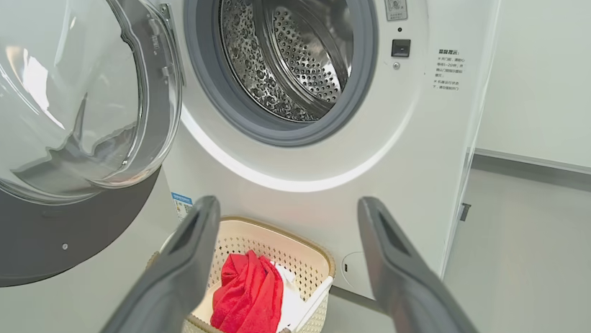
The matt grey rubber seal @ (282, 133) has a depth from the camera of 568 millimeters.
The surface at (440, 63) has a depth from the camera of 418 millimeters.
The shiny perforated steel drum @ (289, 45) has a depth from the camera of 534 millimeters.
The surface at (448, 81) has a depth from the camera of 422 millimeters.
The surface at (373, 58) has a depth from the camera of 468 millimeters.
The surface at (248, 60) has a depth from the camera of 560 millimeters.
Relative to the camera, the surface at (250, 34) sits at a depth of 539 millimeters.
The matt grey rubber seal @ (282, 133) and the shiny perforated steel drum @ (289, 45) sit about 128 millimeters from each other.
